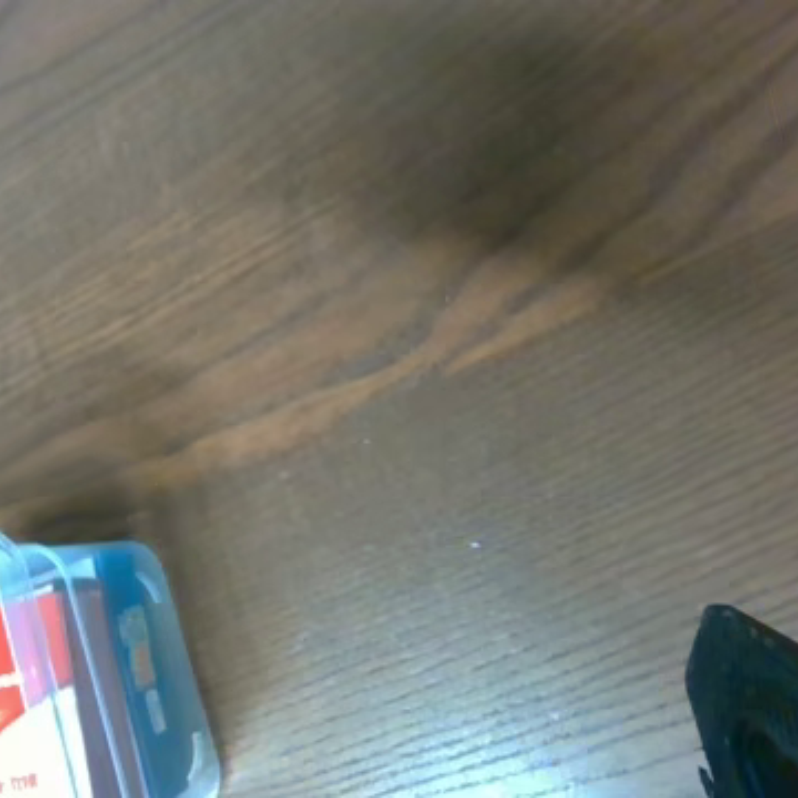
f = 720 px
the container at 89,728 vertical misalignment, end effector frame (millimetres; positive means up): -135
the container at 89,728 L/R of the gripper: left
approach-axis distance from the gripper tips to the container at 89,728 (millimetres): 104
